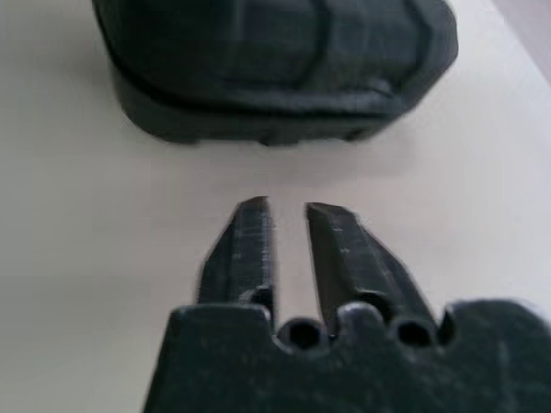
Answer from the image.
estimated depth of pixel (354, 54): 5 inches
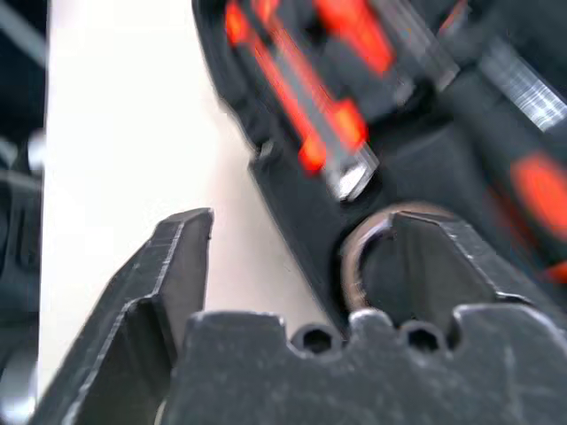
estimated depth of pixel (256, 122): 6 inches
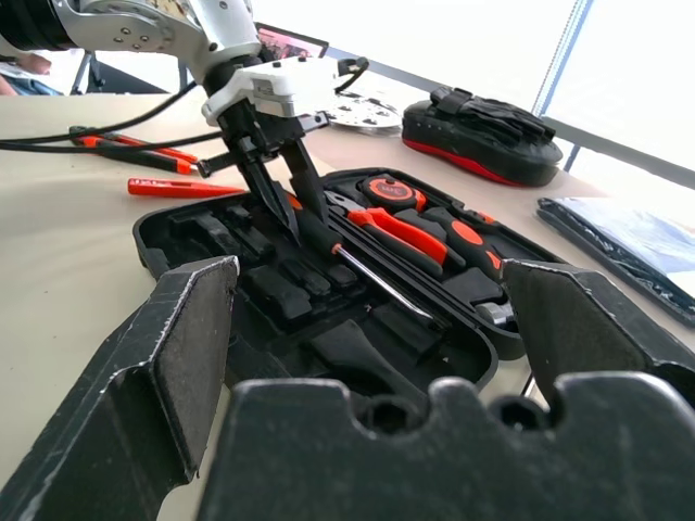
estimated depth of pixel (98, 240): 13 inches
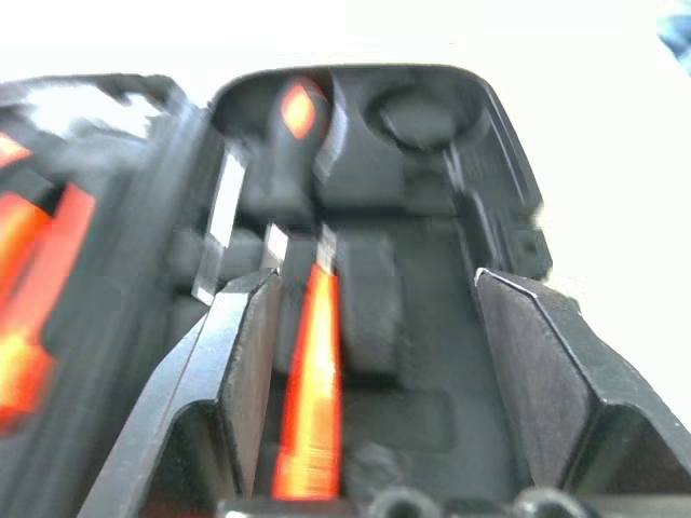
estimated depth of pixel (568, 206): 8 inches
